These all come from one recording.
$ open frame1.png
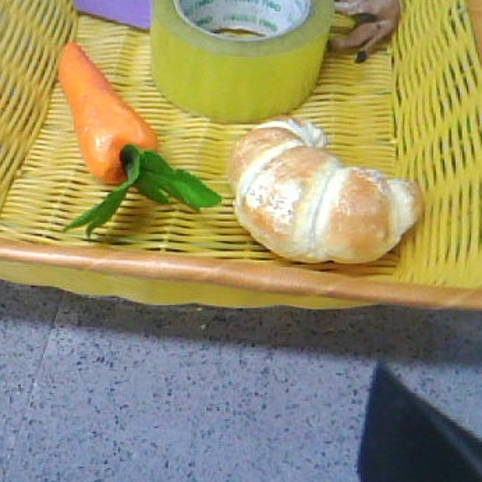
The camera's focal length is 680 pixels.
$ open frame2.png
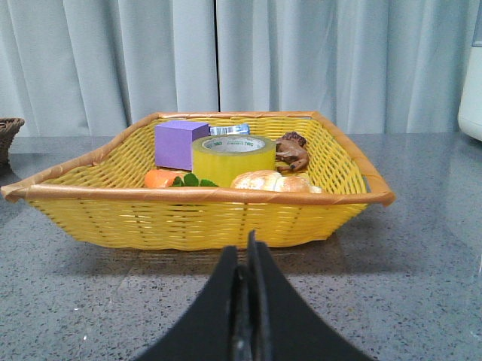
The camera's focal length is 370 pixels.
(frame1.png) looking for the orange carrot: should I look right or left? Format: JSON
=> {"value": "left"}
